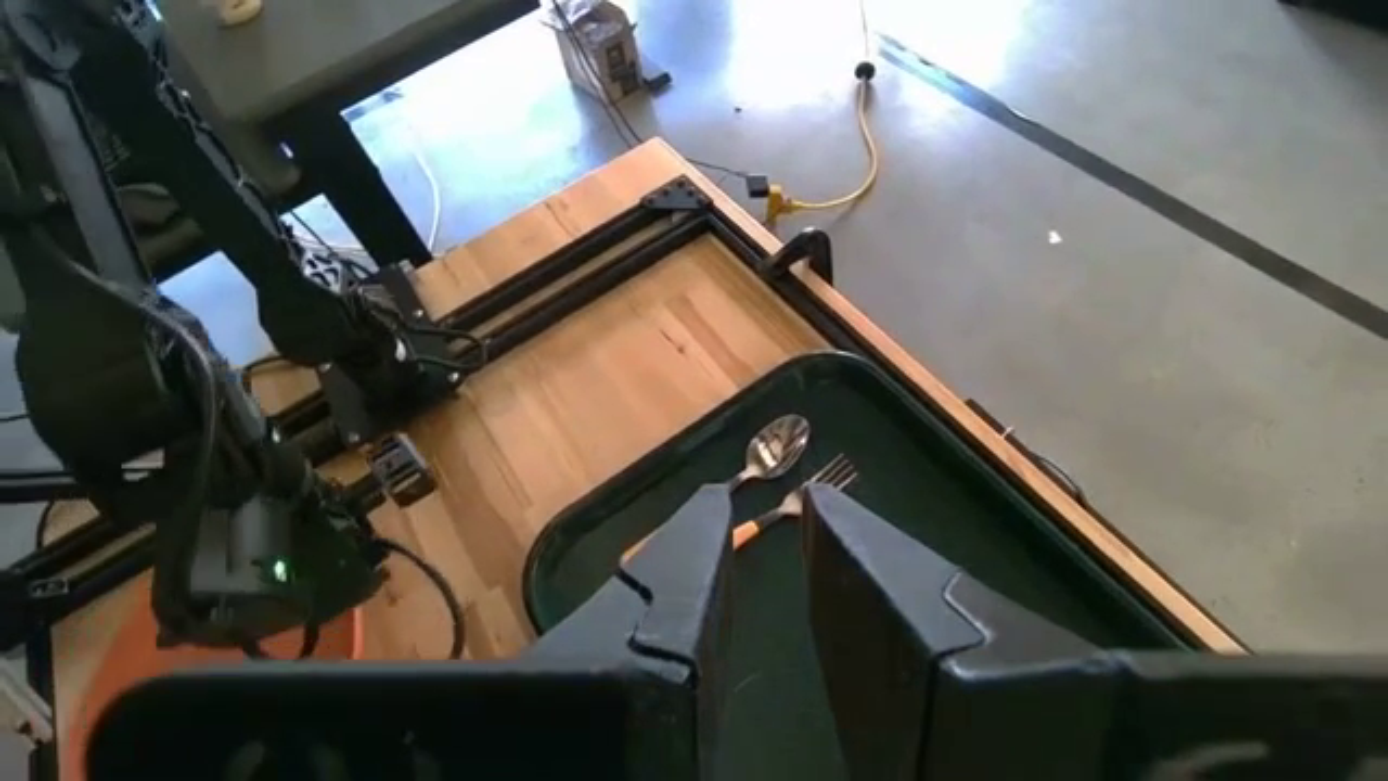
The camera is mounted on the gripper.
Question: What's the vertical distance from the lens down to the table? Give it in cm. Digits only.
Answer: 54.1

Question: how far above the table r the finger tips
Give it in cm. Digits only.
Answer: 44.0

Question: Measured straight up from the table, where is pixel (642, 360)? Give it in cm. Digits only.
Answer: 0.0

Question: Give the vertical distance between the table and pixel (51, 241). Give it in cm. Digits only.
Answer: 35.2

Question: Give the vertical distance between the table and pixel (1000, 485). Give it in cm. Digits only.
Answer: 1.9

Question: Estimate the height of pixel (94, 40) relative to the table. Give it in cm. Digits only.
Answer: 37.7

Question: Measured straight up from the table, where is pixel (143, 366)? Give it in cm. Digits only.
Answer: 31.5

